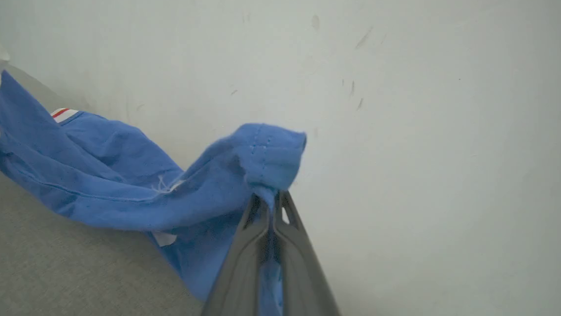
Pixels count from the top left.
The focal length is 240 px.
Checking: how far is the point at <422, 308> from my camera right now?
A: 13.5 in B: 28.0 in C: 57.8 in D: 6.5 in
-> A
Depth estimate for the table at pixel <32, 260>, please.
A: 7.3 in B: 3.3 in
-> A
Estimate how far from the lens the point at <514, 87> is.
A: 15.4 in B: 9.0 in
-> B
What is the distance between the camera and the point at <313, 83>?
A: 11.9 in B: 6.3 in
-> A
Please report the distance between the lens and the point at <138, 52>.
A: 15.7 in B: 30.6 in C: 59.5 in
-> A
